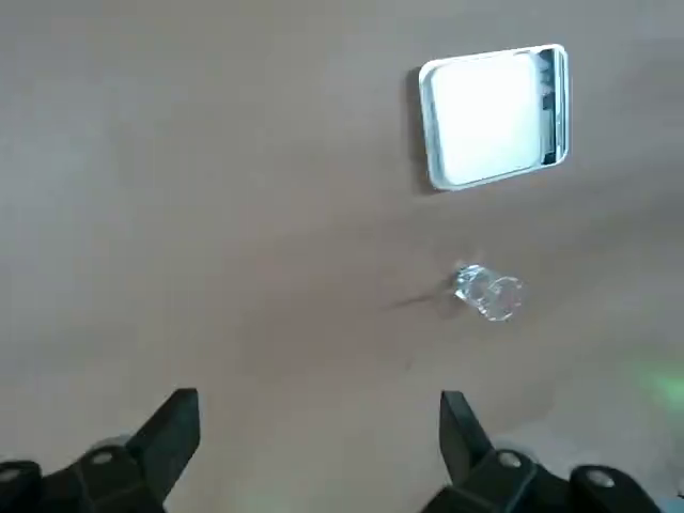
### Give me the range from the camera to the point at [383, 96]. I need it in cm.
48.0

### Guess how far the point at [392, 109] is from the lens. I need it in cm.
48.6

### i need the depth for the point at [103, 248]
I need it in cm.
43.6

